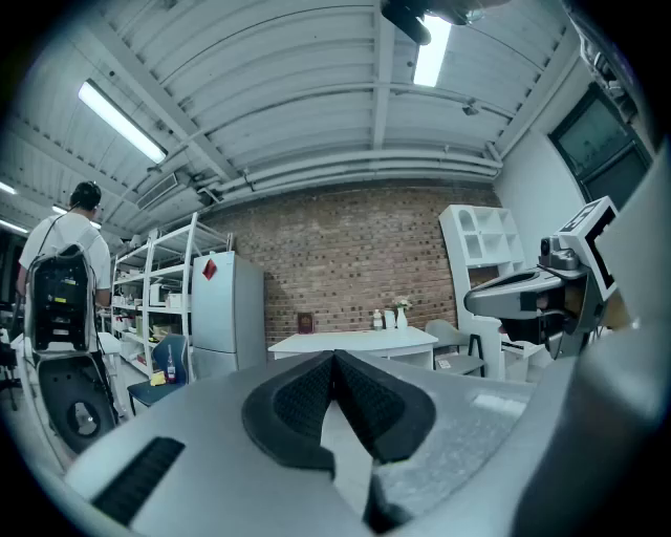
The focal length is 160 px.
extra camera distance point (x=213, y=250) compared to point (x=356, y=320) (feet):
1
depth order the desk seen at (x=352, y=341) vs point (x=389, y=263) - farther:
point (x=389, y=263)
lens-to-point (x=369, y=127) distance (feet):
5
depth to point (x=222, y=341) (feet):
4
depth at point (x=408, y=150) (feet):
5
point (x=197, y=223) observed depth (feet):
5
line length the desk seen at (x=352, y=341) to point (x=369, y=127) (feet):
7
